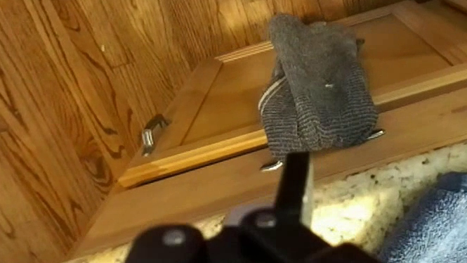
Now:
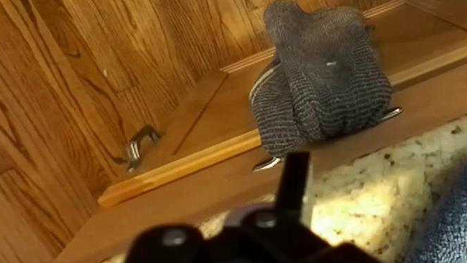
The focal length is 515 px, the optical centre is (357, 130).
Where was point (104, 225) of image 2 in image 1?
[130, 203]
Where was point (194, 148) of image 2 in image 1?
[204, 142]
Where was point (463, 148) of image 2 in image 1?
[430, 176]
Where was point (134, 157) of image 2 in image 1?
[148, 144]
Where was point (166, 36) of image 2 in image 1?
[164, 19]
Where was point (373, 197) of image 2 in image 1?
[360, 206]
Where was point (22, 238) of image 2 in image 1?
[8, 197]
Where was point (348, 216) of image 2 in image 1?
[340, 218]
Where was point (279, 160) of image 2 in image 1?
[282, 163]
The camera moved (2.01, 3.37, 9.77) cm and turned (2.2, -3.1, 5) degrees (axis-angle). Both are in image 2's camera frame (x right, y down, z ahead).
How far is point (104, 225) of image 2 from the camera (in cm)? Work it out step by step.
Match in image 1: (130, 203)
Lens distortion: small
With the camera's turn undone = (130, 203) rotated by (-2.2, 3.1, -5) degrees = (169, 240)
Parallax in x = 169 - 104 = 65 px
Pixels from centre = 169 - 357 = -188 px
Depth = (focal length × move right - pixels from centre × move ahead) / parallax = (515 × 2.01 - (-188) × 9.77) / 65 = (1035.15 - (-1836.76)) / 65 = 2871.91 / 65 = 44.2 cm
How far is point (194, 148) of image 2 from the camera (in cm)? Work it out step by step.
Match in image 1: (204, 142)
Lens distortion: small
With the camera's turn undone = (204, 142) rotated by (-2.2, 3.1, -5) degrees = (236, 173)
Parallax in x = 236 - 194 = 42 px
Pixels from centre = 236 - 357 = -121 px
Depth = (focal length × move right - pixels from centre × move ahead) / parallax = (515 × 2.01 - (-121) × 9.77) / 42 = (1035.15 - (-1182.17)) / 42 = 2217.32 / 42 = 52.8 cm
